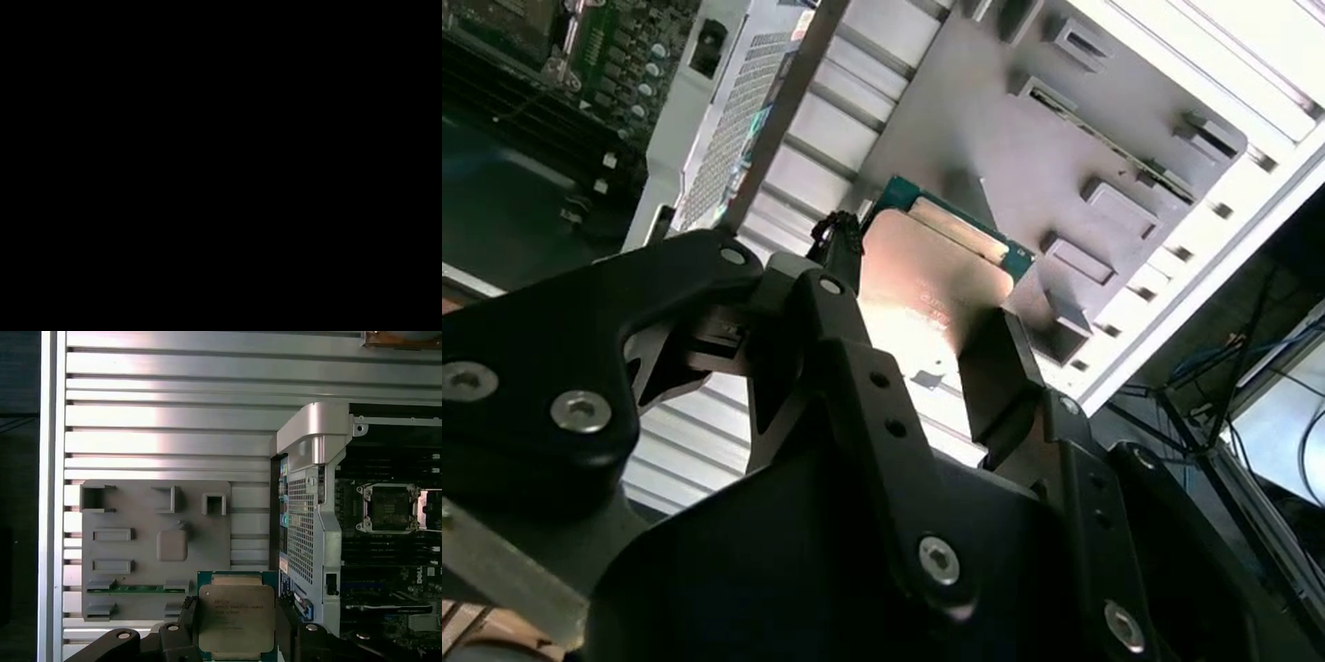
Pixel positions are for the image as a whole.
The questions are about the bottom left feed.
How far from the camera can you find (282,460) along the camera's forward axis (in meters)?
0.385

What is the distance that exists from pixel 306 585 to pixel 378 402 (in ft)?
1.057

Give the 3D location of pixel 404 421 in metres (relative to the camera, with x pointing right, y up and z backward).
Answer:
(0.173, 0.074, -0.253)

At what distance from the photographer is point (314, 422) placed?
0.823 feet

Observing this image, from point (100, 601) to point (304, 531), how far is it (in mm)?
307

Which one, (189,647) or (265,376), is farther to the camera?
(265,376)

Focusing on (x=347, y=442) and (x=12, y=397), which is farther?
(x=12, y=397)

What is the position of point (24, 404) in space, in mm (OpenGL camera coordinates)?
(-877, 427, -1212)

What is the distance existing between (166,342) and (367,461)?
13.70 inches

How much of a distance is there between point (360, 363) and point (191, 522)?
362 millimetres

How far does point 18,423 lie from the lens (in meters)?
1.085

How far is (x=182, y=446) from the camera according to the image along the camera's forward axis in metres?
0.411

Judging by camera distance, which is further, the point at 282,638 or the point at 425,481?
the point at 425,481

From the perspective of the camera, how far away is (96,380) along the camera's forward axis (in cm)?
40.7

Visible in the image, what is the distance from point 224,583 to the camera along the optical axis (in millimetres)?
155

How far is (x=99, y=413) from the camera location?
15.99 inches

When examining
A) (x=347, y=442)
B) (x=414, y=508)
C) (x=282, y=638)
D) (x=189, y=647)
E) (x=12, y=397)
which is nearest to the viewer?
(x=189, y=647)

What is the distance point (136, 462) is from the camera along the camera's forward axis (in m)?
0.409

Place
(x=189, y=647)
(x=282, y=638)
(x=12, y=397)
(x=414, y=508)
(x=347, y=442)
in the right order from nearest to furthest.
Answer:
1. (x=189, y=647)
2. (x=282, y=638)
3. (x=347, y=442)
4. (x=414, y=508)
5. (x=12, y=397)

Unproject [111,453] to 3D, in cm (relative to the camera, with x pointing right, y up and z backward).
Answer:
(-16.3, 6.9, -40.8)

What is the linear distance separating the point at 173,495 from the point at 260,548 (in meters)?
0.156

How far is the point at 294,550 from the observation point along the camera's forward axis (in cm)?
33.4

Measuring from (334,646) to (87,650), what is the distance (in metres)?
0.092
